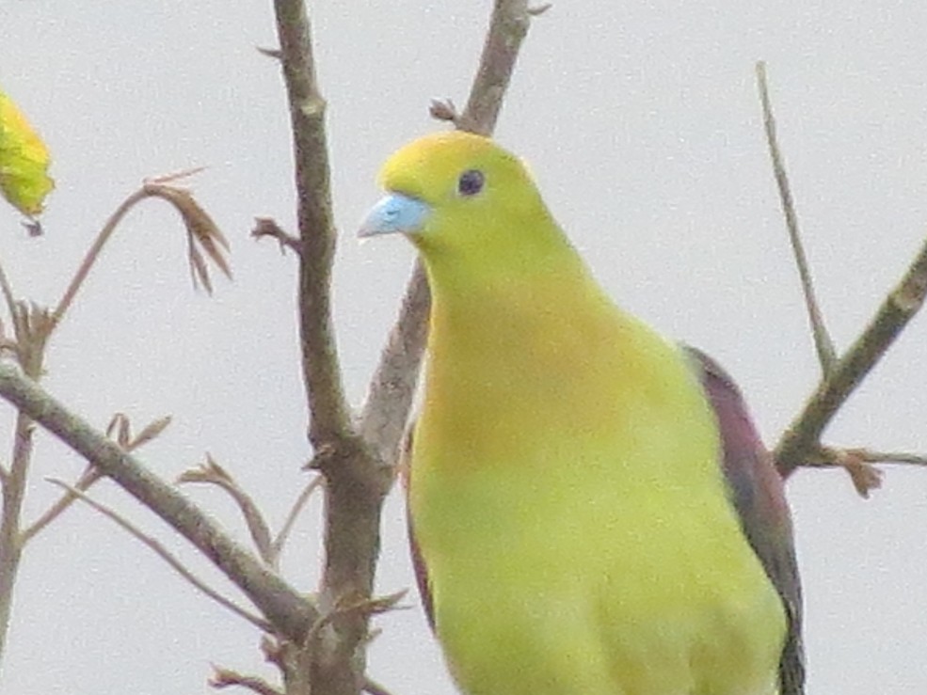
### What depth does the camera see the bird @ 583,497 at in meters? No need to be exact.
1.09 m

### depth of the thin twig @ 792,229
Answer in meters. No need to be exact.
1.04 m

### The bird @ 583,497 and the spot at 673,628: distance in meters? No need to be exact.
0.05 m

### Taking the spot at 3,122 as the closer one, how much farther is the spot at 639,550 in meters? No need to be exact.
0.14 m

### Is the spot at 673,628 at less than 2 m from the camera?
yes

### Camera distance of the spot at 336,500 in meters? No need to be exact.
1.09 m

